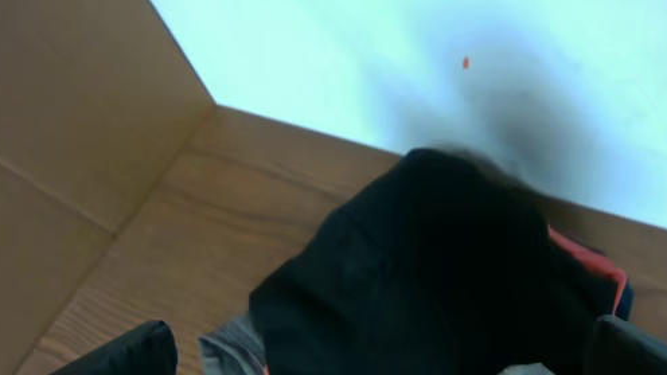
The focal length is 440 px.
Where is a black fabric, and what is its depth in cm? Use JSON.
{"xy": [429, 295], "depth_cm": 29.1}
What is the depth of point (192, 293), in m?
0.475
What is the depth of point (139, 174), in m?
0.530
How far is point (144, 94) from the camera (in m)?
0.503
